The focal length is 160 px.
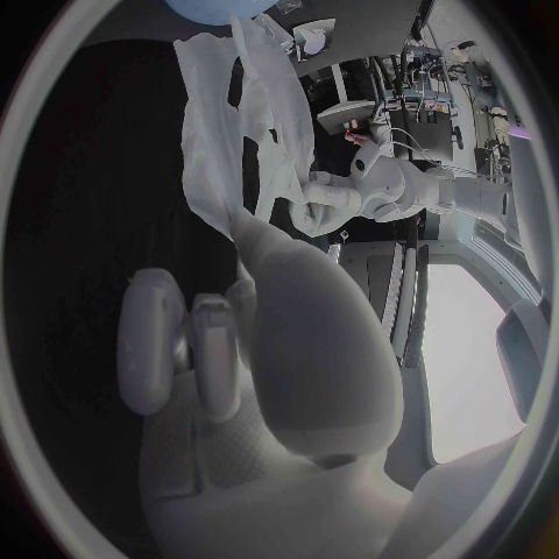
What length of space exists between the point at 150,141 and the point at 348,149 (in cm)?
238.5

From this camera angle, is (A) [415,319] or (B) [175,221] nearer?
(A) [415,319]

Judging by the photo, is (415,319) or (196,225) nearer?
(415,319)

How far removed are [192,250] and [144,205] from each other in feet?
0.74

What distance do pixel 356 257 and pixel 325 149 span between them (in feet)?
4.61

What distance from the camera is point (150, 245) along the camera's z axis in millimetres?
418

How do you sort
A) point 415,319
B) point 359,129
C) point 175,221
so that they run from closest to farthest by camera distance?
point 415,319 → point 175,221 → point 359,129

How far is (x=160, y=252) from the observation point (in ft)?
1.47

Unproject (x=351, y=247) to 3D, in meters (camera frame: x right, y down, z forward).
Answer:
(1.233, -0.405, 2.363)

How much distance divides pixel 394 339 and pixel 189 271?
715 mm

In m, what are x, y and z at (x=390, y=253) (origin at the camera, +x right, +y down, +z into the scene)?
(1.730, -0.304, 1.976)

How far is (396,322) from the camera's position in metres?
0.39

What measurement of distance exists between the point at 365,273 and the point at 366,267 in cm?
11.9

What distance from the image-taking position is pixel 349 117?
1.18 metres

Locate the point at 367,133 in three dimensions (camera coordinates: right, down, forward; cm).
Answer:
(114.5, -144.6, 143.7)

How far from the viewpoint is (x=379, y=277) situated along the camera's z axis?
1.73 m

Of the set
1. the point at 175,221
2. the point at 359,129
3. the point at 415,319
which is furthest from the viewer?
the point at 359,129

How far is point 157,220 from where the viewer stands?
435mm

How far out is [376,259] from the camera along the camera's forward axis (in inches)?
77.82

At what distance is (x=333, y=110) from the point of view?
1.06 metres

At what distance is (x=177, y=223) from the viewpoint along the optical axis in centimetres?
50.0

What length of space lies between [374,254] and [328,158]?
1.34m
